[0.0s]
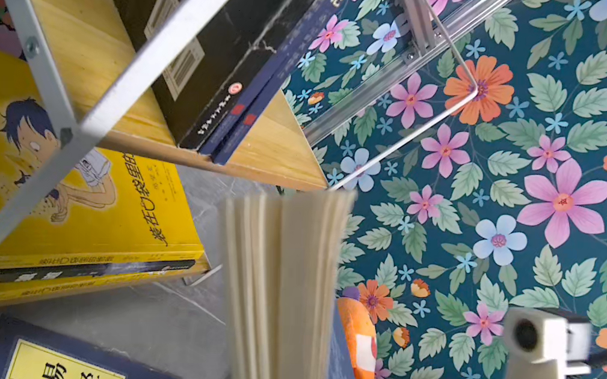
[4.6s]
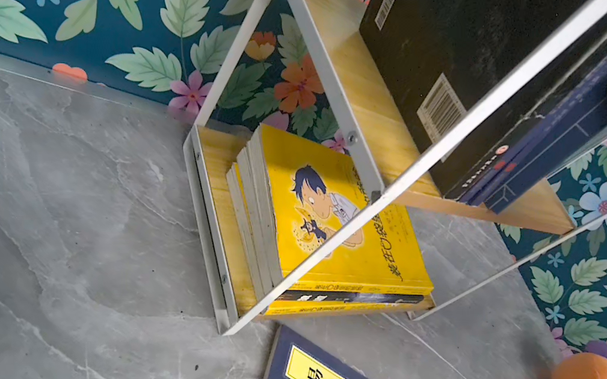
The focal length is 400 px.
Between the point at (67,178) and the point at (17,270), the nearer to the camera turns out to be the point at (17,270).
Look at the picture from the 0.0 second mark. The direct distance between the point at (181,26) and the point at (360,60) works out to 72 centimetres.
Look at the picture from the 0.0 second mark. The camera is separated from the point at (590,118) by 75 centimetres.
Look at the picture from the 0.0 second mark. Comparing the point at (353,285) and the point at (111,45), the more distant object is the point at (353,285).
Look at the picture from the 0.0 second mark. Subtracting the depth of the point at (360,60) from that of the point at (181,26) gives -68 centimetres.
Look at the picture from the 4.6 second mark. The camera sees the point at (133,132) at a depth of 42 centimetres.
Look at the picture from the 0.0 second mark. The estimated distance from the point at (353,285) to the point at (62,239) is 70 centimetres.
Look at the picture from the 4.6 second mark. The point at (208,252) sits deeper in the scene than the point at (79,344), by 11 centimetres.
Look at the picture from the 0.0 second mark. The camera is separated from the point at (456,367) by 78 centimetres.
